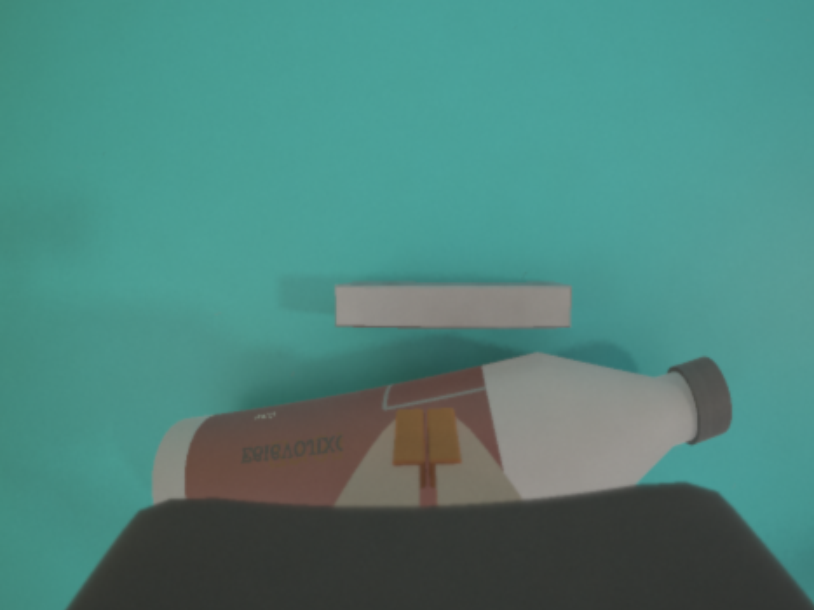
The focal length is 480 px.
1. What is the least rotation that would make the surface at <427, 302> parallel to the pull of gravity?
about 90°
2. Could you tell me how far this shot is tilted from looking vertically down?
about 8°
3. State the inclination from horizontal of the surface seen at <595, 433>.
about 35°
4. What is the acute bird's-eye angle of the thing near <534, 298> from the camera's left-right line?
about 0°
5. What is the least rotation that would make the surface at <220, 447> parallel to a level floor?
about 54°
